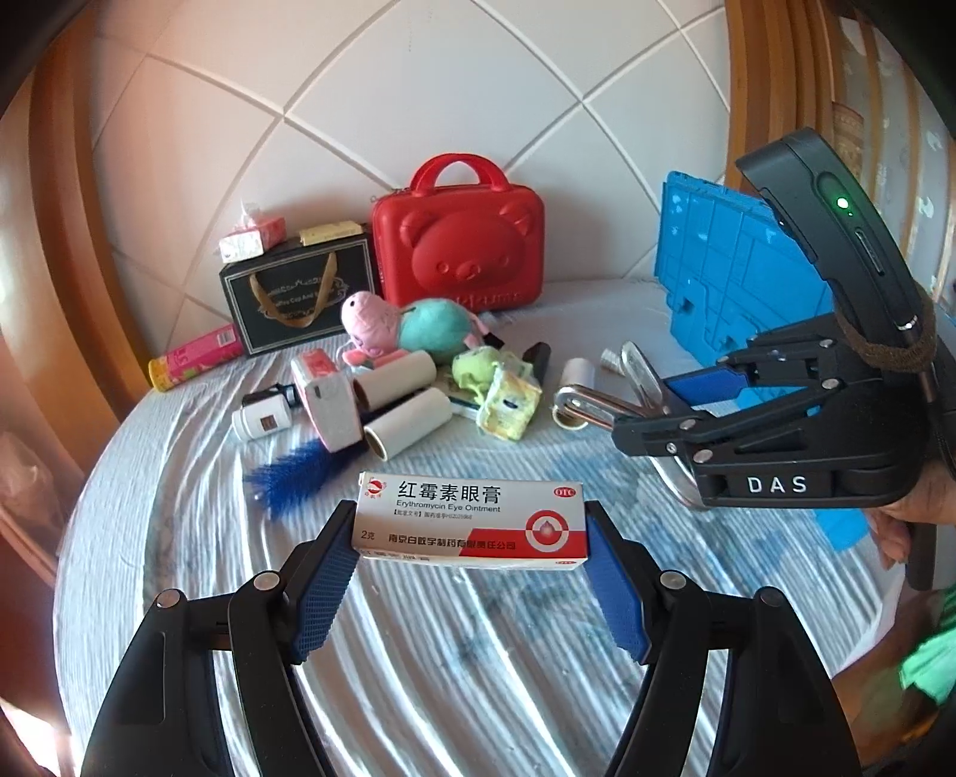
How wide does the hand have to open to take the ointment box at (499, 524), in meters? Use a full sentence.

The ointment box at (499, 524) is roughly 0.026 m across.

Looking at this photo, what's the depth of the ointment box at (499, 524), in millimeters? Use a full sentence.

The distance from the camera to the ointment box at (499, 524) is 105 mm.

